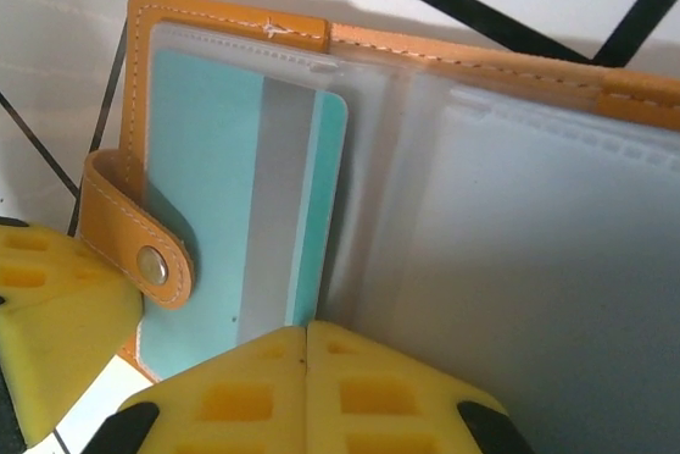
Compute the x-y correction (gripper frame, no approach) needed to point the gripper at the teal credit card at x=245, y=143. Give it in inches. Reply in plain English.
Aligning the claw with the teal credit card at x=245, y=143 in the gripper's frame takes 0.5 inches left and 1.4 inches up.
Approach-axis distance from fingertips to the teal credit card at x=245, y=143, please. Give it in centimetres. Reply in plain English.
The along-axis distance from the fingertips to the teal credit card at x=245, y=143 works out to 1.8 centimetres.
